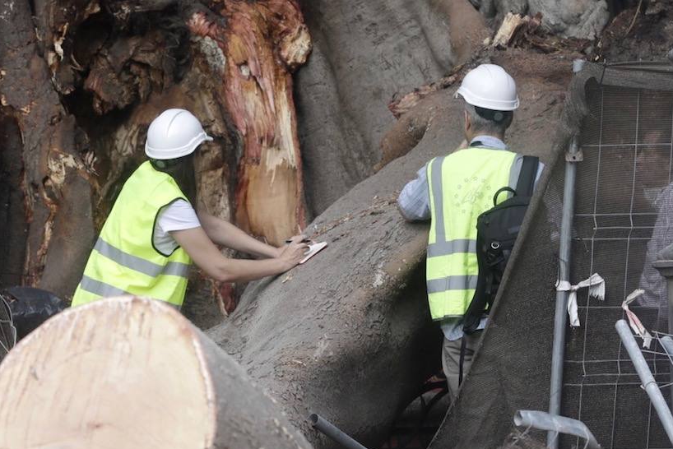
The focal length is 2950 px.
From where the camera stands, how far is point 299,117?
66.9ft

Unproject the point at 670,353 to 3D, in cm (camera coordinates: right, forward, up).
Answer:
(114, 1005, -44)

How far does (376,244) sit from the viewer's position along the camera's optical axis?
13435mm

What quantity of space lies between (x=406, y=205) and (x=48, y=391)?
7727 millimetres

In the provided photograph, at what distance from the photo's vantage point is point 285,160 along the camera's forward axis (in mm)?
19756

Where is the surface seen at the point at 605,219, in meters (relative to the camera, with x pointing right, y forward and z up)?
(1.11, 12.21, 0.02)

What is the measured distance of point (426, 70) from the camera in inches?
749

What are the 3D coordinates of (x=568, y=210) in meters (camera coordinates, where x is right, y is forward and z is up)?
(0.95, 12.11, 0.06)

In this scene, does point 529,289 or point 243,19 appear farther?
point 243,19

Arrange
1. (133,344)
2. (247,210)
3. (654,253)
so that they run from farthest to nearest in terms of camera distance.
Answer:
(247,210) → (654,253) → (133,344)

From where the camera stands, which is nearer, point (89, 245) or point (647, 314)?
point (647, 314)

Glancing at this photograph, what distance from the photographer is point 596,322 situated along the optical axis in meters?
12.1

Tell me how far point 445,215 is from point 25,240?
8.40 m

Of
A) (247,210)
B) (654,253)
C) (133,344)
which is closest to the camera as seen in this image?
(133,344)

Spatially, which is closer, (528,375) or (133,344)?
(133,344)

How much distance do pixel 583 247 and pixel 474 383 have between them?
723 mm

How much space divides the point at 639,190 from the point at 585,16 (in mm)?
4905

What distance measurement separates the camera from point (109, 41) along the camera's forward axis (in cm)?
1953

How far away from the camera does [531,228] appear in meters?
12.1

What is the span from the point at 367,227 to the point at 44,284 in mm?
5987

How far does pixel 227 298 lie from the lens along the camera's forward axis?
1917 centimetres

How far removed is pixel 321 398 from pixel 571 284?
3.76ft

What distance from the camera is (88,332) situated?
5.70 m
